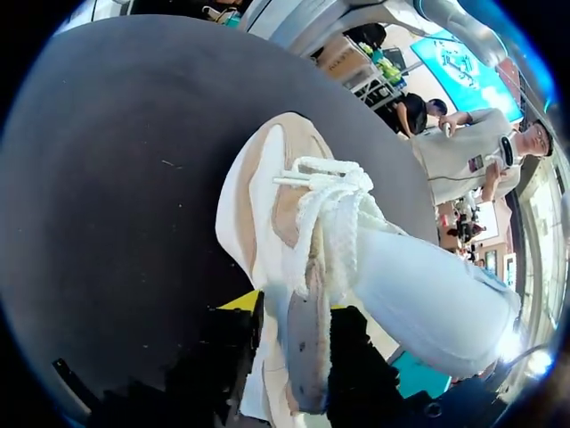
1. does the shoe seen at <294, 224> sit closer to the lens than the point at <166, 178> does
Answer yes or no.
Yes
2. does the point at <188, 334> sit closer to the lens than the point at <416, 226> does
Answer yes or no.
Yes
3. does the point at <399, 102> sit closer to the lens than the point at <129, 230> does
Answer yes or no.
No
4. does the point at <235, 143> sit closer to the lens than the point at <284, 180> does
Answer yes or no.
No
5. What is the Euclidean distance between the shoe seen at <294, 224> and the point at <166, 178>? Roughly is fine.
Around 113 millimeters
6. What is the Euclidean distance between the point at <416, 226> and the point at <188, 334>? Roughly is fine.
Around 539 millimeters
